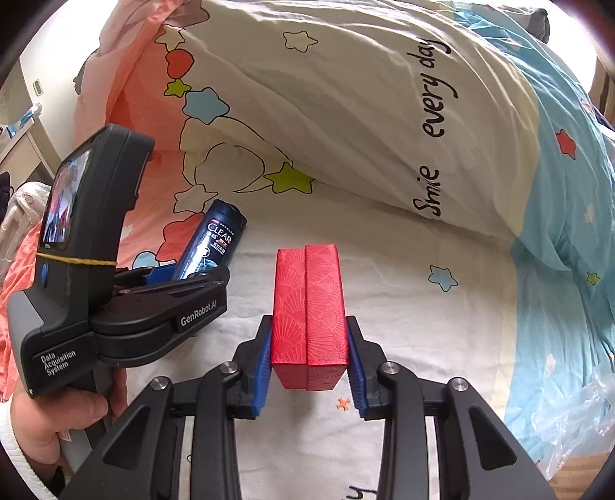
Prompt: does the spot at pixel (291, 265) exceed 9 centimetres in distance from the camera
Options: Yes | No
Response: Yes

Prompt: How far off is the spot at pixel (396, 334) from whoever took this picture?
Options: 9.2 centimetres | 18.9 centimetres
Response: 18.9 centimetres

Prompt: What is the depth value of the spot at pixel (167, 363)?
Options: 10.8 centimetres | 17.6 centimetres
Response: 17.6 centimetres

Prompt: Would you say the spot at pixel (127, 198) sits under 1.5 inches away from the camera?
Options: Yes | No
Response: No

